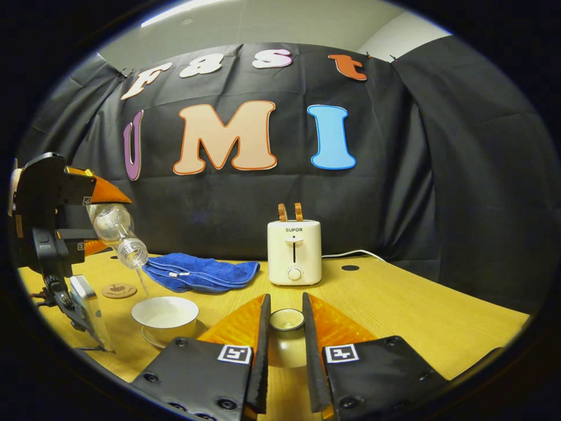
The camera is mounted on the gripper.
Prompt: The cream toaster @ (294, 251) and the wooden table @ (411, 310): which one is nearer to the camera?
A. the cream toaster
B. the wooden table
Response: B

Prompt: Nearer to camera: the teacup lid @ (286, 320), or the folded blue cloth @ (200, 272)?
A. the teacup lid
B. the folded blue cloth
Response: A

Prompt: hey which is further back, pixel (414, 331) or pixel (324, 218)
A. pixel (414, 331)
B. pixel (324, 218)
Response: B

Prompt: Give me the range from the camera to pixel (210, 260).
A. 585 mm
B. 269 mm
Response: A

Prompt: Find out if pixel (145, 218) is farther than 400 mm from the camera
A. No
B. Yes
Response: B

